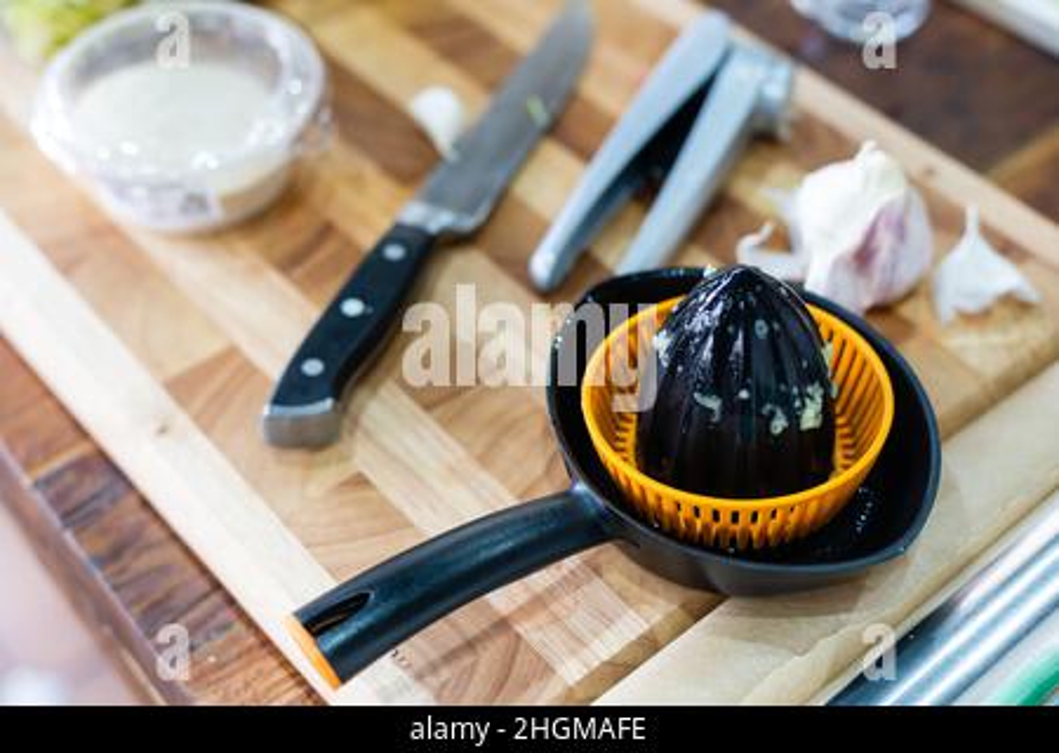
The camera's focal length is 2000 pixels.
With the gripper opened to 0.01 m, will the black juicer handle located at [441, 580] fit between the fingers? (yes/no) no
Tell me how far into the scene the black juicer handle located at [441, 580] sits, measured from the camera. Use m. 0.589 m
